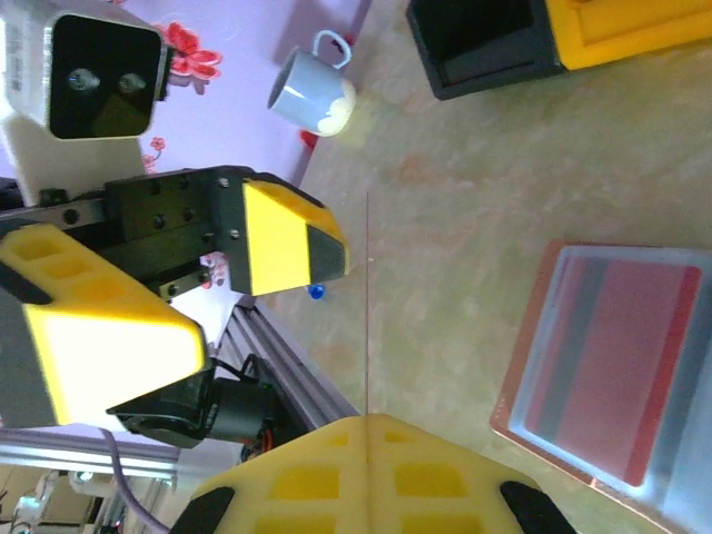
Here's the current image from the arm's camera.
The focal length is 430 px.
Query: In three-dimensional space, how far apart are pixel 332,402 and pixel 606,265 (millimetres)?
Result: 268 millimeters
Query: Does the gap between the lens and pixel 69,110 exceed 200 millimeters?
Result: no
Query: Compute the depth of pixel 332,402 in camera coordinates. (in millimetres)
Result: 390 millimeters
